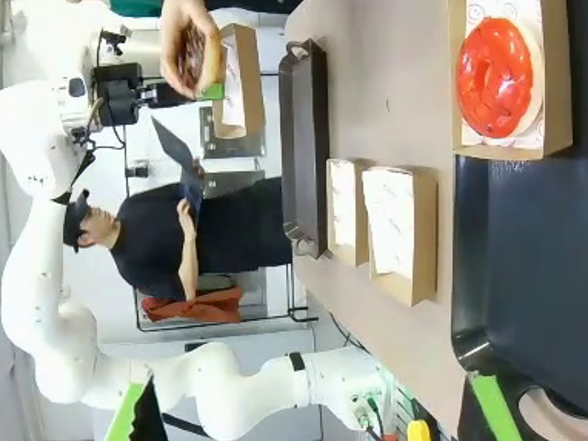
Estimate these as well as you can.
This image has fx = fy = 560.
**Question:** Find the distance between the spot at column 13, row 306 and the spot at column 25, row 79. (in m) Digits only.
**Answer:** 3.935

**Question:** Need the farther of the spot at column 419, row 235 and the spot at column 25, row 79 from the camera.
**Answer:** spot at column 25, row 79

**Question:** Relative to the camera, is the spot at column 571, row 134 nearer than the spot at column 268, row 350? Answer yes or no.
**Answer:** Yes

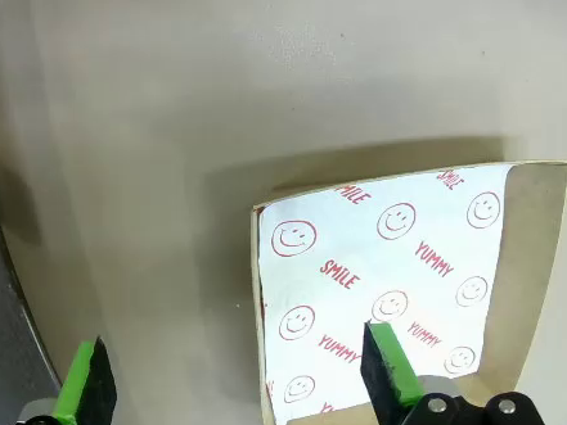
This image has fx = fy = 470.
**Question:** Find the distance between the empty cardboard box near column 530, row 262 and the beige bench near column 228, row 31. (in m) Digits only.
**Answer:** 0.166

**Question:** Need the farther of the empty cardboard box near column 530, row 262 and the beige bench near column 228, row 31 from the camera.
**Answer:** empty cardboard box

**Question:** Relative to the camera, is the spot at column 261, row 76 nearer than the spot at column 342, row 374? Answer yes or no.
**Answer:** Yes

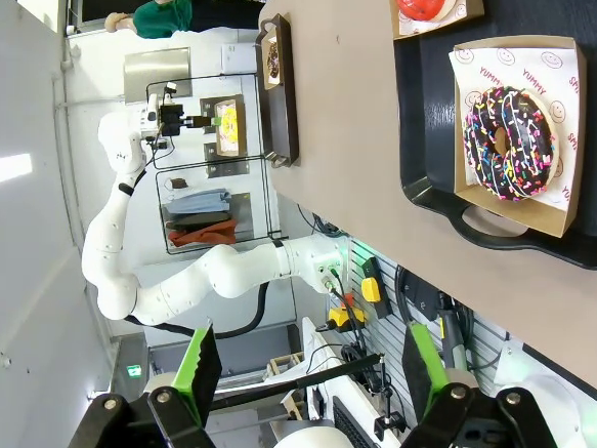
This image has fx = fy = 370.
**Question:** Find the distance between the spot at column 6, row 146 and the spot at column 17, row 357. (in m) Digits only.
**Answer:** 1.670

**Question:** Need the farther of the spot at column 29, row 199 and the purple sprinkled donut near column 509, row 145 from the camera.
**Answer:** spot at column 29, row 199

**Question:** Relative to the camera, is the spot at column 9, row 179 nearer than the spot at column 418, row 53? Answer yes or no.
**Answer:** No

